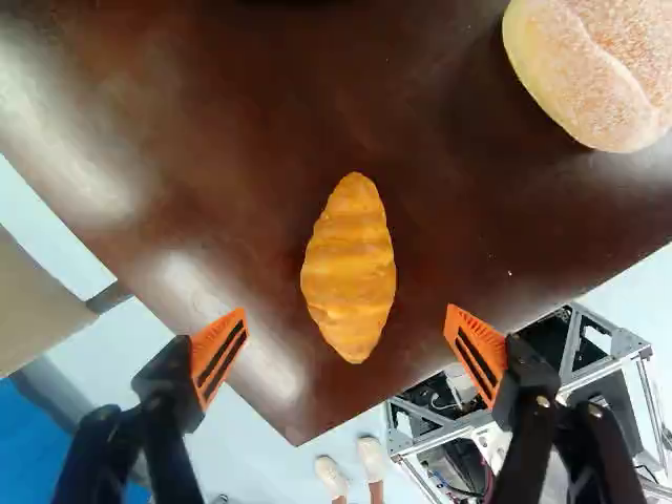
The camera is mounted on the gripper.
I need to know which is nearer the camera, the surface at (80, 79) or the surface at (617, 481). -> the surface at (617, 481)
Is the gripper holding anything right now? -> No, its orange-tipped fingers are open and not holding anything.
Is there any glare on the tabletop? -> Yes, bright reflections show on the dark, shiny surface.
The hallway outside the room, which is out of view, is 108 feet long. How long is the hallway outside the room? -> 108 feet
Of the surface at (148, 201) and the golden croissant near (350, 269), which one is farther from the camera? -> the surface at (148, 201)
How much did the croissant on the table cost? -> Can't tell from the photo.
